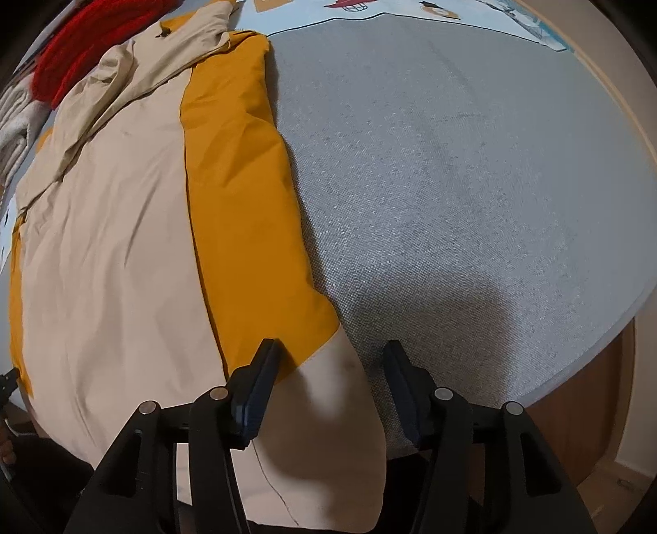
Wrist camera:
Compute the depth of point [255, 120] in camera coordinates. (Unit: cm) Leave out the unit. 13.3
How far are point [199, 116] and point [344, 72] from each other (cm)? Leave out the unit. 12.2
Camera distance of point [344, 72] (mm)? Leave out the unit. 157
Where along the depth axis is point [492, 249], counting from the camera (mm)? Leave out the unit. 127
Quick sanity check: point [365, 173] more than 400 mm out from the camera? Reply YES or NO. NO.
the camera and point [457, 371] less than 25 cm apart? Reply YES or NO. YES.
